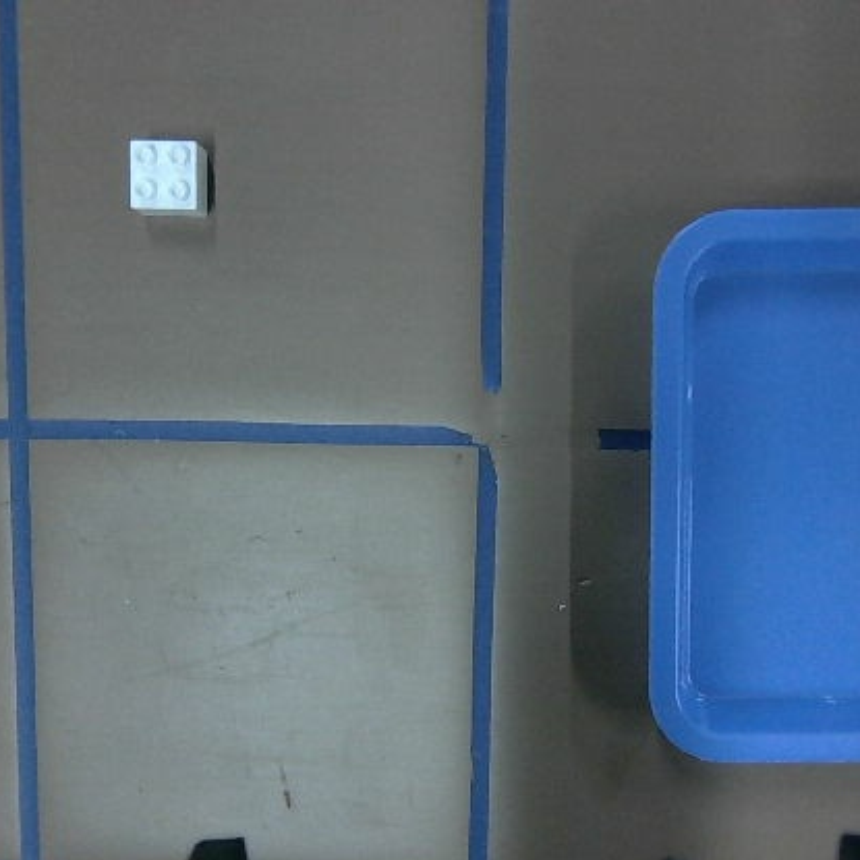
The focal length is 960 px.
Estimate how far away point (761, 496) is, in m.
0.49
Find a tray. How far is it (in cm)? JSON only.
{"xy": [674, 521], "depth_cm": 46.2}
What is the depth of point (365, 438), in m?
0.49
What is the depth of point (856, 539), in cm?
49.3
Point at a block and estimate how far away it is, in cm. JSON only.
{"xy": [168, 175], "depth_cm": 46.5}
